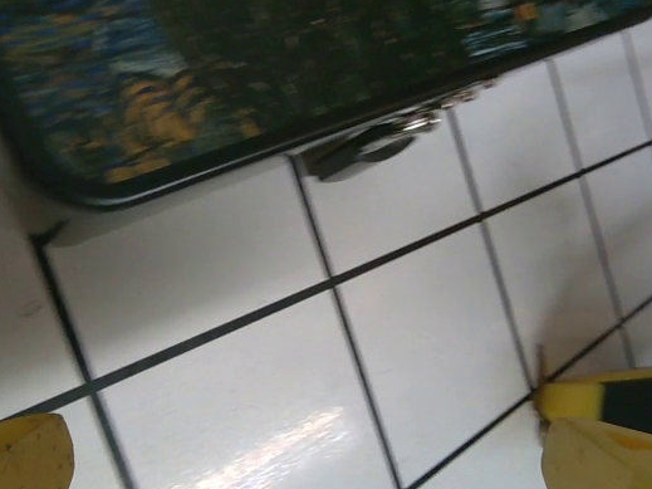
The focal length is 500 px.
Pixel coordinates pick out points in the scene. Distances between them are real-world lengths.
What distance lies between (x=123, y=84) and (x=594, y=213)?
0.313m

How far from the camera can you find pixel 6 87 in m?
0.077

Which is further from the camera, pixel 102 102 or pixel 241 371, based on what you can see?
pixel 241 371

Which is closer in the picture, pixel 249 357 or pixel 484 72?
pixel 484 72

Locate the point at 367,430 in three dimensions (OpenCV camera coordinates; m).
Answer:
(0.018, 0.079, 0.211)

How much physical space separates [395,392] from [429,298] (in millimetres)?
47

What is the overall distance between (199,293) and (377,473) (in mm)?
111

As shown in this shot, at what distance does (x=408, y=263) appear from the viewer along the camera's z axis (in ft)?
0.765

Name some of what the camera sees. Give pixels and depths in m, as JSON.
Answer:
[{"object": "painted box", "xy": [278, 44], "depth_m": 0.105}, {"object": "padlock", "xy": [378, 143], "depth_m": 0.173}]

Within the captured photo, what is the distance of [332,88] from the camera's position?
0.112 metres

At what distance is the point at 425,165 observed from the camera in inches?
9.65

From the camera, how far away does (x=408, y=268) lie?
233mm

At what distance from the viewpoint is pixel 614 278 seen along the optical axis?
327 millimetres

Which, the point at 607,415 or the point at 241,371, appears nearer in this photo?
the point at 241,371

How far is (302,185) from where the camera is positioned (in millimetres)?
206

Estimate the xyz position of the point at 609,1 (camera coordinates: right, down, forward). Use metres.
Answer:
(0.101, -0.086, 0.183)

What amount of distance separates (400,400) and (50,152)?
18.3 cm

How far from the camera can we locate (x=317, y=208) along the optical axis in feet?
0.684
